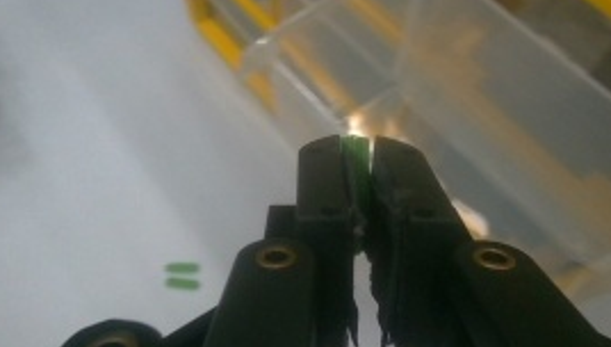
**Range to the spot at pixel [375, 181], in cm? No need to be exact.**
Close to 10 cm.

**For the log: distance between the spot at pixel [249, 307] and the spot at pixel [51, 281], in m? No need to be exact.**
approx 0.40 m

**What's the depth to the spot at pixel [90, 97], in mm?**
About 478 mm.

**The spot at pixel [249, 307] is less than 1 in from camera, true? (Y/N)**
N.

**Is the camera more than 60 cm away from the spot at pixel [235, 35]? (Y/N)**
N.

